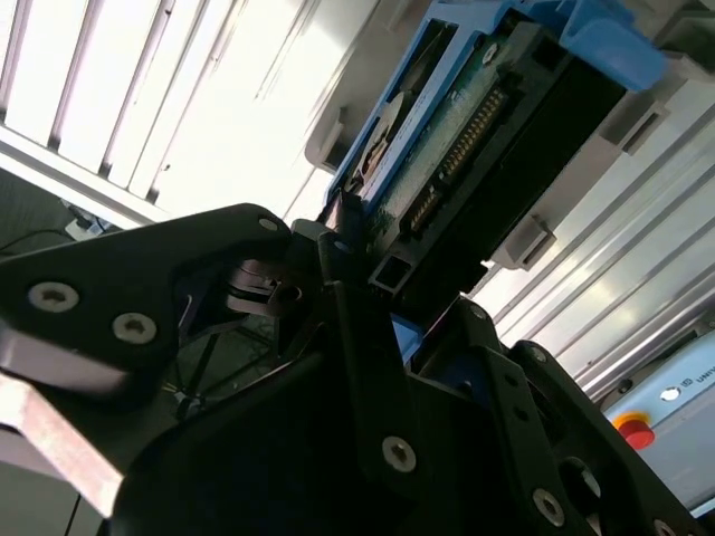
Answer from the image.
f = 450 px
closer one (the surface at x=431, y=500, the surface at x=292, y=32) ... the surface at x=431, y=500
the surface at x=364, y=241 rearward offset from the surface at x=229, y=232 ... 0.029 m
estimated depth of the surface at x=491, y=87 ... 0.097 m
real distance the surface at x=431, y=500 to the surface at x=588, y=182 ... 0.339 m
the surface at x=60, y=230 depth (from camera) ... 1.314 m
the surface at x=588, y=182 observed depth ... 0.343 m
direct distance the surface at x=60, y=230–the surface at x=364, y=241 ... 1.482 m
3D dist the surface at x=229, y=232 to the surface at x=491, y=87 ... 0.066 m
